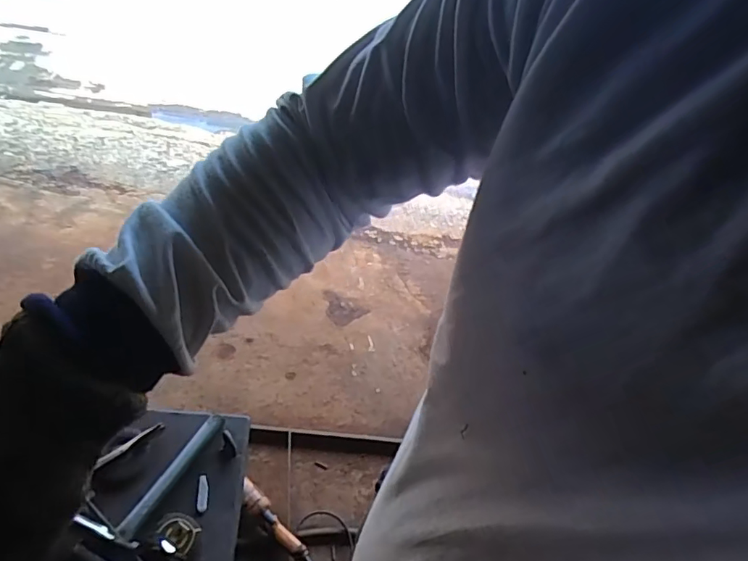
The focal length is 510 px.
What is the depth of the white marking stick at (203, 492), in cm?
69.8
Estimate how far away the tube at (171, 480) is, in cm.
69.3
